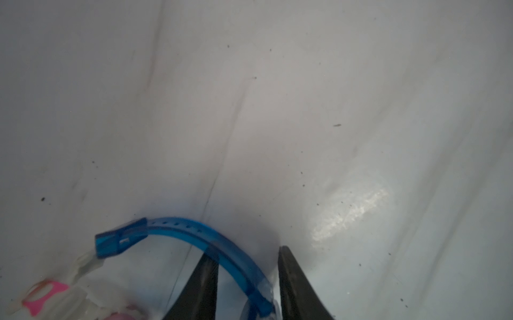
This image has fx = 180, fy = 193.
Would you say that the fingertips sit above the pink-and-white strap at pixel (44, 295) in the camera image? yes
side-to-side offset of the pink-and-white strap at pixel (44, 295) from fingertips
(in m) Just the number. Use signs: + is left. 0.117
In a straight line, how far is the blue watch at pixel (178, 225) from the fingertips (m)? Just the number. 0.043
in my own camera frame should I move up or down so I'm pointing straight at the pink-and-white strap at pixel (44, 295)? down
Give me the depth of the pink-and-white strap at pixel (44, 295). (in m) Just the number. 0.100
